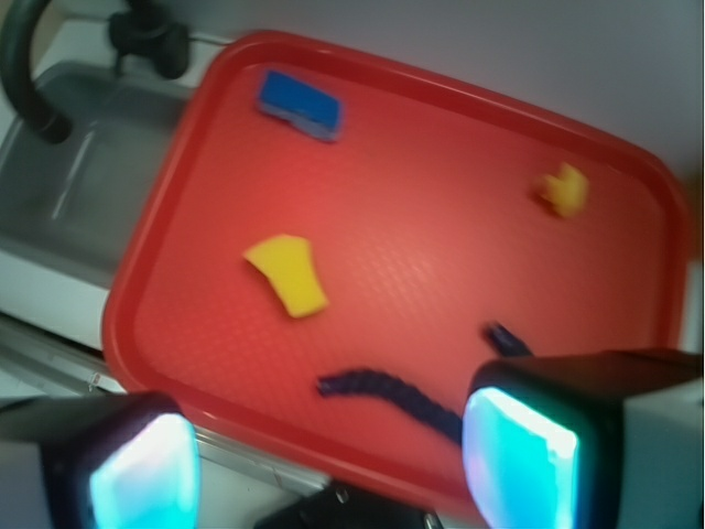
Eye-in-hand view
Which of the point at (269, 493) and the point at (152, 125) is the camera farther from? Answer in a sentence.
Of the point at (269, 493) and the point at (152, 125), the more remote from the camera is the point at (152, 125).
